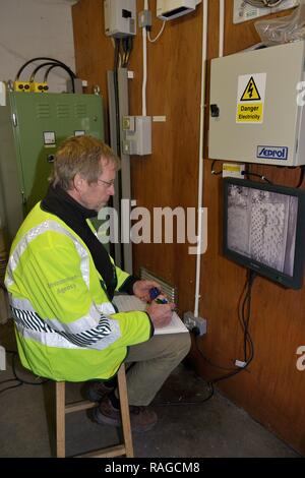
Q: Compute the depth difference, the brown shoe at (115, 416) minus the man sitting on stool at (84, 294).
A: 0.41m
Q: Compute the depth difference, the spot at pixel (200, 359) minus the spot at pixel (261, 383).
A: 0.32m
Q: Compute the depth difference, the spot at pixel (126, 197) minus the spot at pixel (283, 64).
A: 1.01m
